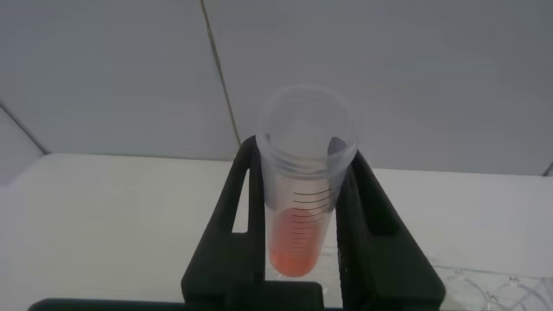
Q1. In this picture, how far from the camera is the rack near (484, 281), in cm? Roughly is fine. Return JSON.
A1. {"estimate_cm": 27}

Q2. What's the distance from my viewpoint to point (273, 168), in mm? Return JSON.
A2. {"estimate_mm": 100}

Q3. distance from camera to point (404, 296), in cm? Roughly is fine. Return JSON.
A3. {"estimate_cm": 6}

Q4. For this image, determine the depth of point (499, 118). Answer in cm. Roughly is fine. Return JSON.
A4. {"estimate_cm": 31}

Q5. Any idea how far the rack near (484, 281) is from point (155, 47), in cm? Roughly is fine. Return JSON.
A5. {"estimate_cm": 43}

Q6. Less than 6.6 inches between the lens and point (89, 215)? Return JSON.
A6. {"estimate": false}

